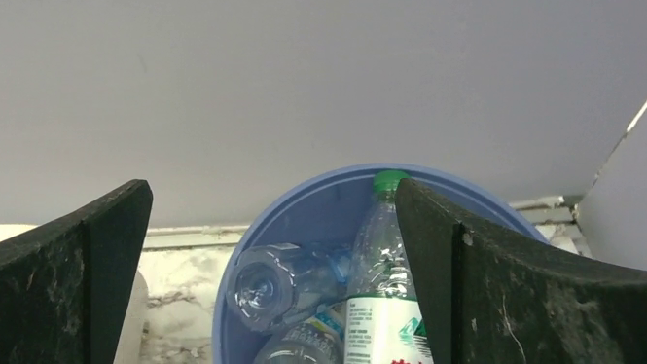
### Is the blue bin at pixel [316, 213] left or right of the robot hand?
right

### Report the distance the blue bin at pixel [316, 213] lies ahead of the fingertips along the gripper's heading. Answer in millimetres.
100 millimetres

